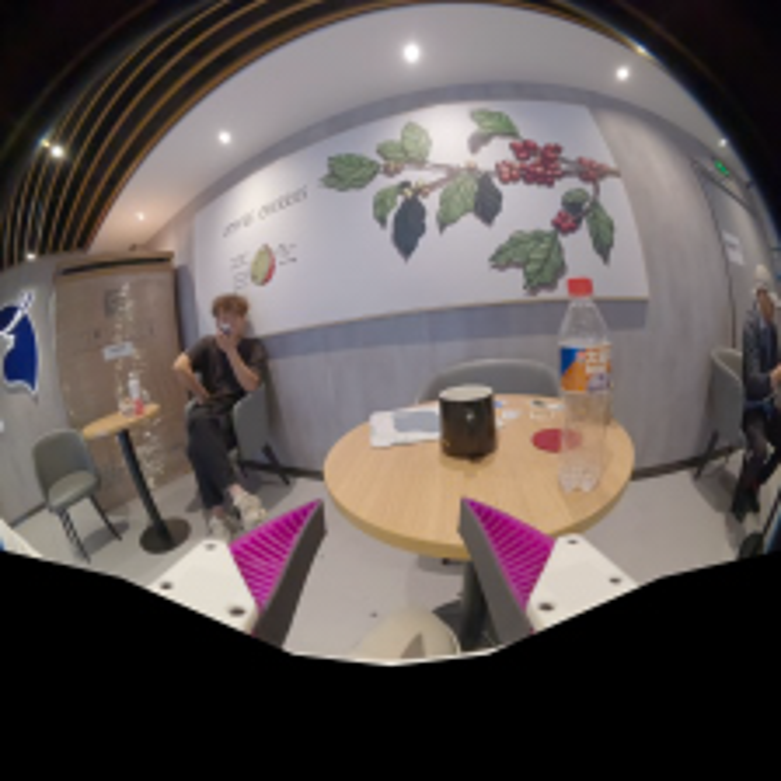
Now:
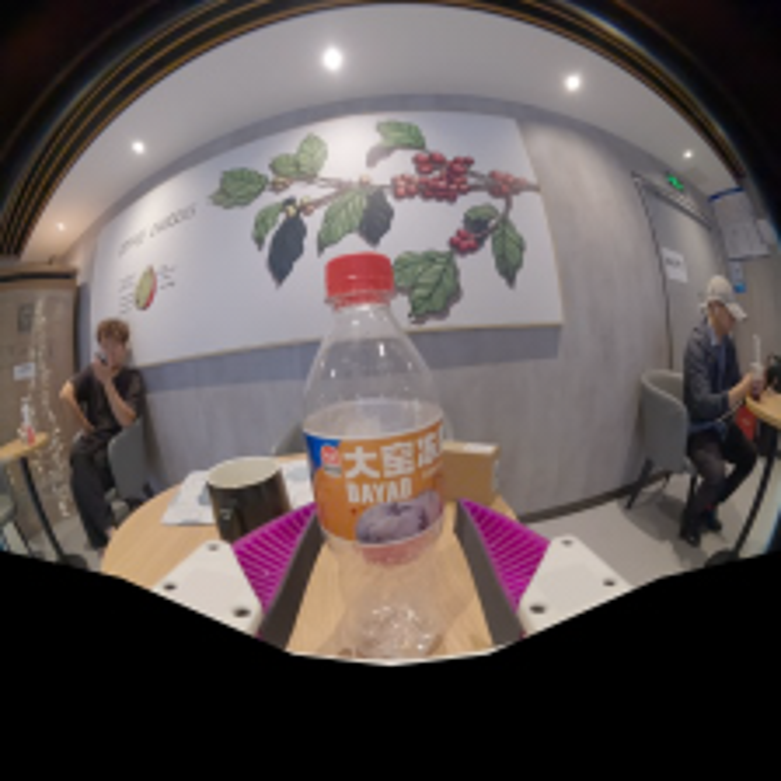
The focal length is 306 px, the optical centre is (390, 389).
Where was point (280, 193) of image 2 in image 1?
[394, 176]
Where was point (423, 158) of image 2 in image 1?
[519, 145]
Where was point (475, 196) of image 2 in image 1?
[569, 181]
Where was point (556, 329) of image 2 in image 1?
[643, 303]
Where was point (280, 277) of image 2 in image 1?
[406, 252]
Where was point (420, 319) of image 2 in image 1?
[533, 290]
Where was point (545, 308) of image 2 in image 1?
[634, 284]
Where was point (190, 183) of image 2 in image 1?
[292, 168]
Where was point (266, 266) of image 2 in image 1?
[392, 243]
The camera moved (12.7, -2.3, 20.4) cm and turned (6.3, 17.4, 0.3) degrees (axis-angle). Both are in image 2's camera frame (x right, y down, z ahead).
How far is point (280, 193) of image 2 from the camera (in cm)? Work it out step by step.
In image 1: (394, 176)
Lens distortion: too large to triangulate
Depth by eye ≈ 116.3 cm
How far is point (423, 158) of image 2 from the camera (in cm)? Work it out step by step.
In image 1: (519, 145)
Lens distortion: too large to triangulate
Depth by eye ≈ 111.9 cm
